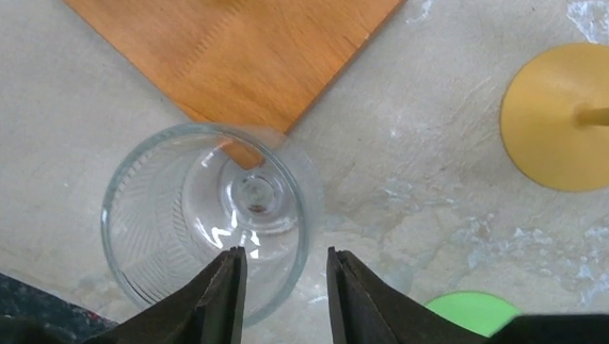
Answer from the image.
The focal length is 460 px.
Q: Out of the spot at pixel (142, 316) and the spot at pixel (388, 119), which is closer in? Answer in JSON.
A: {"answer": "spot at pixel (142, 316)"}
Q: What is the depth value of the spot at pixel (427, 339), in inches? Answer in JSON.
A: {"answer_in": 2.9}
Q: Which is at less depth: the spot at pixel (526, 64) or the spot at pixel (26, 252)? Answer in JSON.
A: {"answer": "spot at pixel (526, 64)"}
Q: what is distance of the spot at pixel (496, 180) to the camera
Measure in inches. Answer in JSON.
A: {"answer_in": 9.6}
Q: Distance from camera to the spot at pixel (531, 212): does it exceed 8 inches? Answer in JSON.
A: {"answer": true}
Q: Measure how far the spot at pixel (526, 64) and the spot at pixel (388, 119) are from each other. Measure in inches. Answer in JSON.
A: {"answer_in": 2.9}
